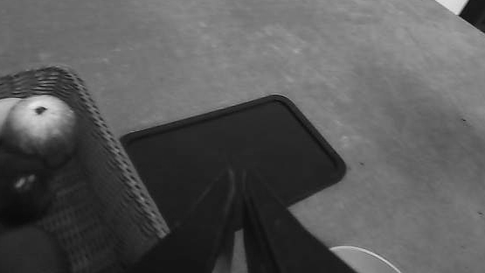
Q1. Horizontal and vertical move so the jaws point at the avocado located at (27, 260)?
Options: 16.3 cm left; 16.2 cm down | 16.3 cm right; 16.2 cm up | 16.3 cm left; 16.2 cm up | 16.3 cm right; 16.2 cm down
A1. 16.3 cm left; 16.2 cm down

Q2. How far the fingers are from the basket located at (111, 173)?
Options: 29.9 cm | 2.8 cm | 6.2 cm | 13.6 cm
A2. 29.9 cm

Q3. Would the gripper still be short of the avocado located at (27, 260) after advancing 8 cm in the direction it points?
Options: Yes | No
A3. Yes

